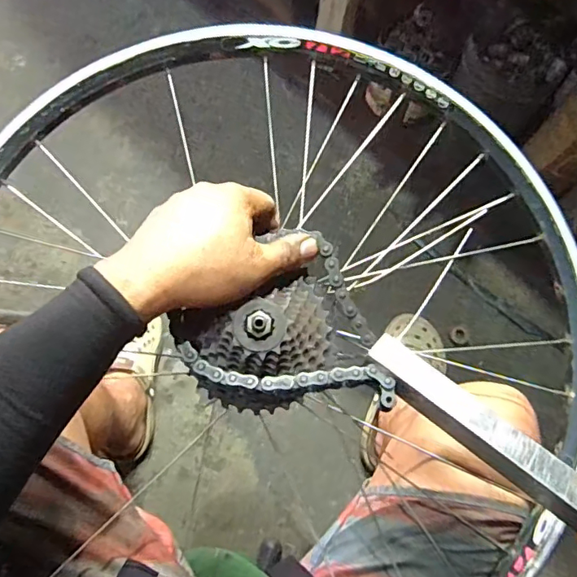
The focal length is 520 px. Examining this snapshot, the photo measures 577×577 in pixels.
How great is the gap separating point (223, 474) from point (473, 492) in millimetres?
599

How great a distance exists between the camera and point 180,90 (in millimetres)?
1160

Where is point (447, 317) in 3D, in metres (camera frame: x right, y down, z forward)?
(0.324, 0.060, 1.080)

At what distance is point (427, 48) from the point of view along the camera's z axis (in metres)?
0.94

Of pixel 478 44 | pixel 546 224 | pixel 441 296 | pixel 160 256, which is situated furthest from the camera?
pixel 441 296

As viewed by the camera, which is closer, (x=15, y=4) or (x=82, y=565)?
(x=82, y=565)

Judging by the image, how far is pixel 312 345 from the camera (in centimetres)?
40.3

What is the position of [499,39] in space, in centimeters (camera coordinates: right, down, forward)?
(33.6, -39.9, 84.7)

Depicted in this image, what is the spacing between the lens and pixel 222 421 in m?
0.97

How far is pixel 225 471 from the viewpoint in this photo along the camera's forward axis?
36.89 inches

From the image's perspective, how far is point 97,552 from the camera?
45.8 cm

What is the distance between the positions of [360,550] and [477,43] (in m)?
0.80

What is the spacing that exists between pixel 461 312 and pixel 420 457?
678 millimetres

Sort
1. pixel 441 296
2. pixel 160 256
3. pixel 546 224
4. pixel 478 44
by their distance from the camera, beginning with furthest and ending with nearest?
pixel 441 296, pixel 478 44, pixel 546 224, pixel 160 256

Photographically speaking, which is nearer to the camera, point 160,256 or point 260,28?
point 160,256

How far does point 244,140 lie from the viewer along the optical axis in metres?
1.22

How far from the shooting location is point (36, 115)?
1.509ft

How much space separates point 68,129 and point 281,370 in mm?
938

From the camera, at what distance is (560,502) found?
349 millimetres

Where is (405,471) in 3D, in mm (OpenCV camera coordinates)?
(102, 160, 458)

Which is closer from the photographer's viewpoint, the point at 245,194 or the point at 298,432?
the point at 245,194

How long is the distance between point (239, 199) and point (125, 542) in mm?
336

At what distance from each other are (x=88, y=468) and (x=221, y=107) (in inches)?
35.82
